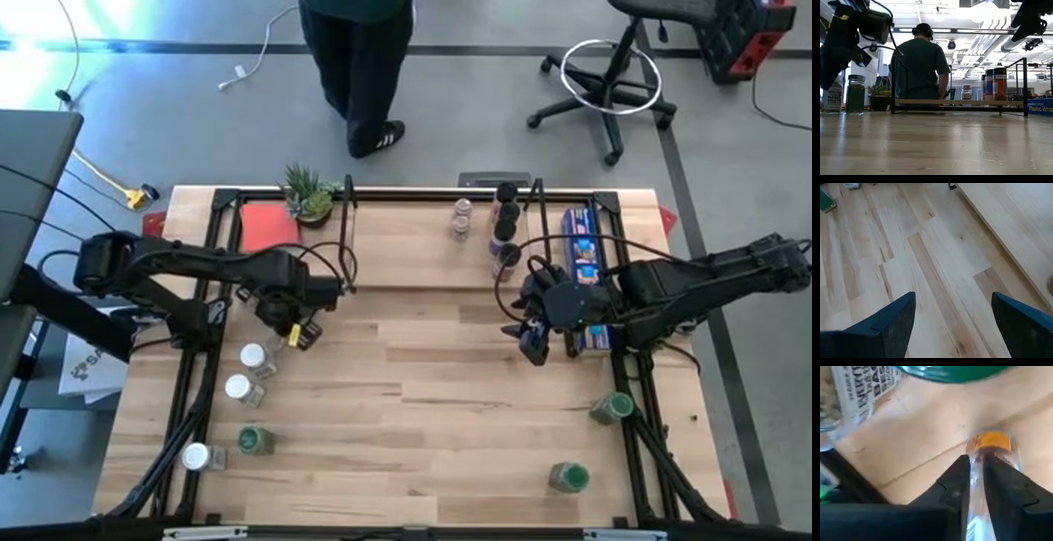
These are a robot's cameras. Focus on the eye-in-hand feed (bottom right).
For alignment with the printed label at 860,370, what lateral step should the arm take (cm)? Left: 5.4 cm.
